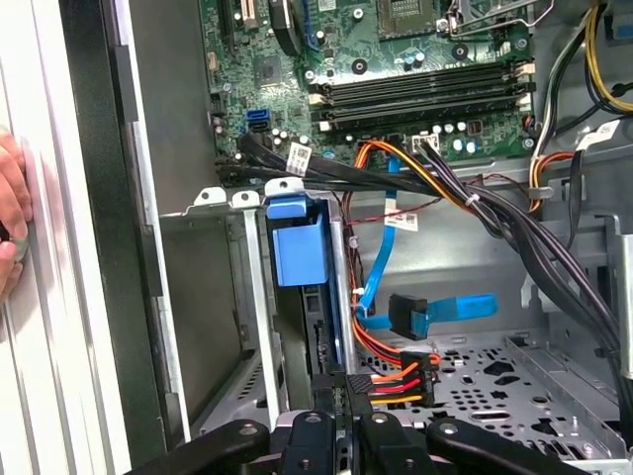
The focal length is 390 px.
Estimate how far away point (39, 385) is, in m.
0.38
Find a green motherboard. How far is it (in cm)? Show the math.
Pixel: (372, 54)
Edges: (209, 81), (528, 81)
Size in the image = 528 - 209 = 319 px
Physical size ~ 23.9 cm
Distance = focal length * physical size / size in the image = 390 * 23.9 / 319 = 29.2 cm
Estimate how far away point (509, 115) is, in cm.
29.0
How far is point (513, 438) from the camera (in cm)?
19.5
